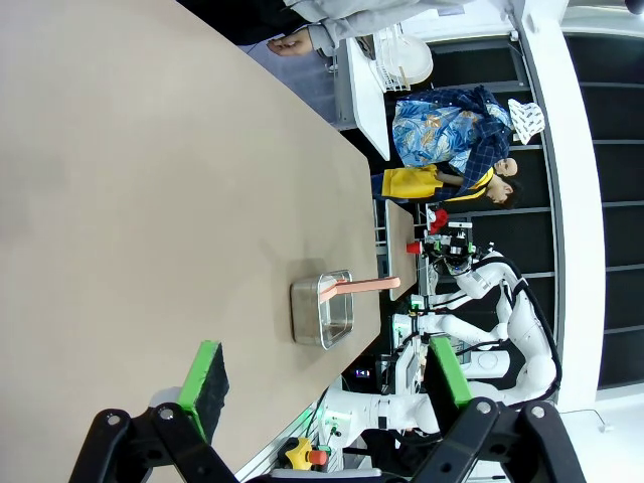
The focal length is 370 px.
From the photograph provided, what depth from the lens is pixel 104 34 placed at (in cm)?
25.9

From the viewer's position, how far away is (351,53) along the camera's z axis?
3.874ft

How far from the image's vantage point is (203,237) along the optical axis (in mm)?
403

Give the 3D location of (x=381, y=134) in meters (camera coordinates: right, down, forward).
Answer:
(0.266, -0.491, 1.526)

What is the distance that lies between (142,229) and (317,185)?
467 millimetres

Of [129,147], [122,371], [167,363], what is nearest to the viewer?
[122,371]

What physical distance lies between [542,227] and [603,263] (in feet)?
3.06

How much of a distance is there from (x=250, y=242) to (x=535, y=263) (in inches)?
181.12

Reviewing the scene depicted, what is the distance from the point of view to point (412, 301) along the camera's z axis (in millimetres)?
2645

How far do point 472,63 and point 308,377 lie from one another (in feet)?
17.26

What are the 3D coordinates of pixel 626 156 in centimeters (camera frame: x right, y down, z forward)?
(382.2, -113.6, 331.7)

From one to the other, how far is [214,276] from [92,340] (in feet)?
0.59

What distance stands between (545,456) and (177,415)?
10.4 centimetres

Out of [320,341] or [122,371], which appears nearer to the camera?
[122,371]

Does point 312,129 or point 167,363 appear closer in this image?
point 167,363

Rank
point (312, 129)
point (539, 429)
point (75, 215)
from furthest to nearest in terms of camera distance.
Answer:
point (312, 129) > point (75, 215) > point (539, 429)

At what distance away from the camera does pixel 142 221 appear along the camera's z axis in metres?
0.32

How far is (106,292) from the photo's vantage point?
0.889ft

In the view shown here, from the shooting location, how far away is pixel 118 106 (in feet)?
0.94

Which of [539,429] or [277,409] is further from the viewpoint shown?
[277,409]

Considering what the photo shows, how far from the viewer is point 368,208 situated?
1.15m

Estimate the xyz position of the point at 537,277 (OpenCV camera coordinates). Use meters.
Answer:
(2.767, 0.382, 4.092)

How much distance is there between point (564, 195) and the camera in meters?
3.72
